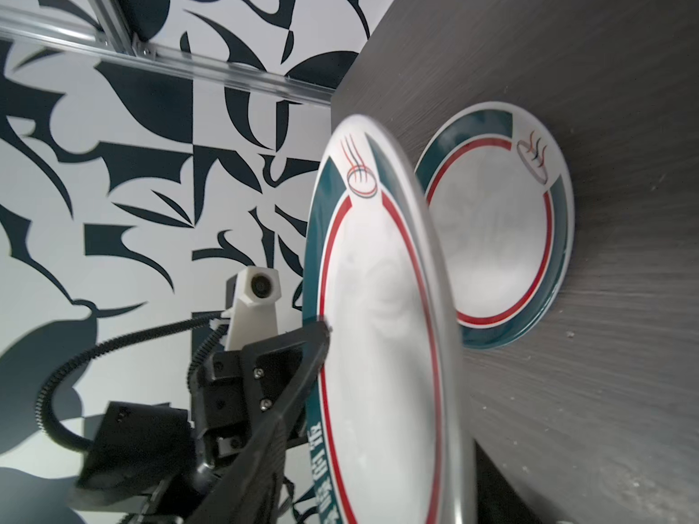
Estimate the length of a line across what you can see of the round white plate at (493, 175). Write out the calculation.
Real size ≈ 18.0 cm
Edge pixels: (472, 106), (535, 323)
Apparent size = √((535 - 472)² + (323 - 106)²) = 226 px
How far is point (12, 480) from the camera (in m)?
0.510
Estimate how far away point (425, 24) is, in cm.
37.1
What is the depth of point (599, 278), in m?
0.197
